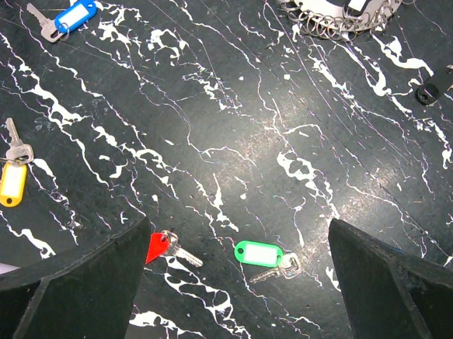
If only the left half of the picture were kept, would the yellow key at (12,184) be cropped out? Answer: no
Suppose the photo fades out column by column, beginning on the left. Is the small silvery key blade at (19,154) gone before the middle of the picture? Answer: yes
